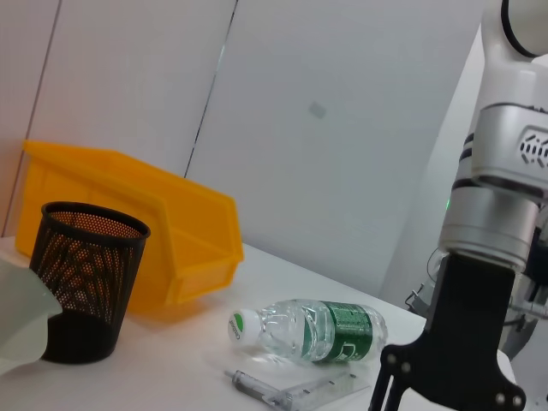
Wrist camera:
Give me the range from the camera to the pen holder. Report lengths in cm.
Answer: ~38.2 centimeters
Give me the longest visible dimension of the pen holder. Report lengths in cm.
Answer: ~12.7 centimeters
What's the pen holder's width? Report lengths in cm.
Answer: ~6.7 centimeters
